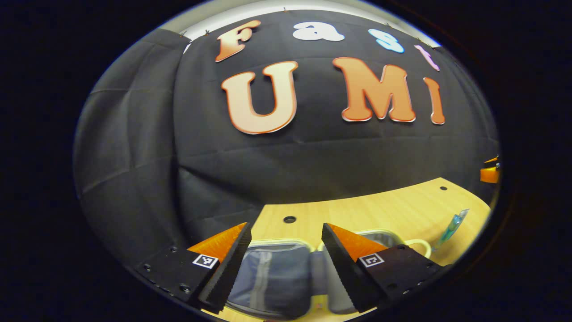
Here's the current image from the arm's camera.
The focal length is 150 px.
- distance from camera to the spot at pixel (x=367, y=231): 31.1 cm
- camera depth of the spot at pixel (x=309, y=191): 65.4 cm
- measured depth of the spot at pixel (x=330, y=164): 59.1 cm
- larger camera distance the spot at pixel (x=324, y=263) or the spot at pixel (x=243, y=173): the spot at pixel (x=243, y=173)
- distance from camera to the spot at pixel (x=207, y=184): 64.6 cm
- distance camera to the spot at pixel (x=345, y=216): 52.0 cm
